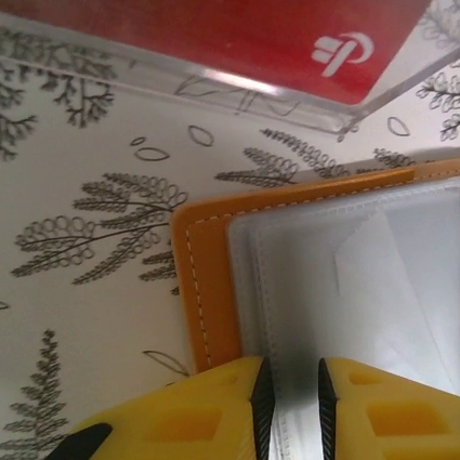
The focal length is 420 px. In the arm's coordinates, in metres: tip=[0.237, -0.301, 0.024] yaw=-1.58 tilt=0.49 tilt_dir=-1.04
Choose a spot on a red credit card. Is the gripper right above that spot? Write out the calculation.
Red credit card: at (318, 28)
Where the gripper would land: (290, 370)
Gap right in the image ~ 0.001 m
Gap up in the image ~ 0.070 m
Image right, in the arm's axes = (cos(yaw), sin(yaw)) = (cos(-1.58), sin(-1.58)) = (-0.009, -1.000)
Image up, in the arm's axes = (-sin(yaw), cos(yaw)) = (1.000, -0.009)
Move = gap right * image right + gap up * image up = 0.001 * (-0.009, -1.000) + 0.070 * (1.000, -0.009) = (0.070, -0.002) m
Target = tip + move = (0.237, -0.301) + (0.070, -0.002) = (0.307, -0.303) m
Distance to move = sqrt(0.070**2 + (-0.002)**2) = 0.070 m
Lined up (within 0.02 m)? 0.070 >= 0.02, so no
